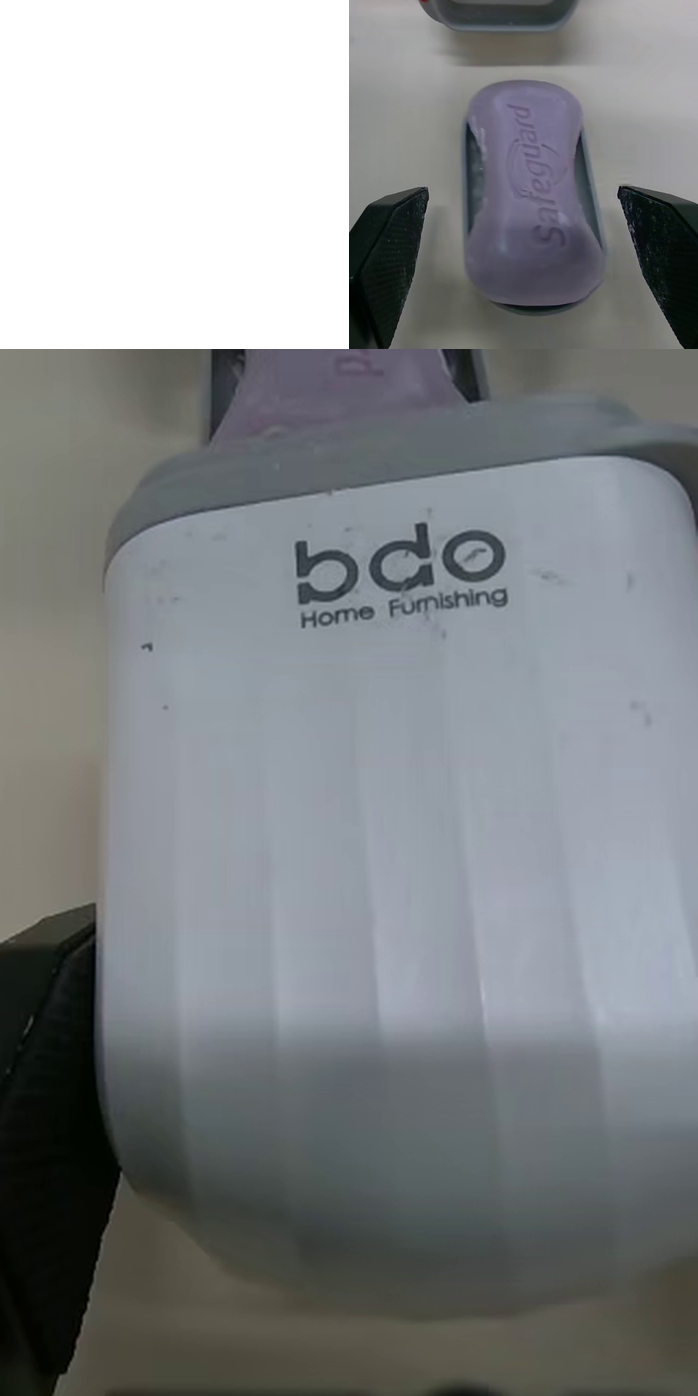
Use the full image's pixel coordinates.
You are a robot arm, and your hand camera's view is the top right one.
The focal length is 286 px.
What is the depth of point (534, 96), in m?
0.11
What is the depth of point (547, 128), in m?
0.11
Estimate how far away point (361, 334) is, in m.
0.06
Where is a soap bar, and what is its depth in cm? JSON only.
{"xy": [532, 210], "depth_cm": 9.1}
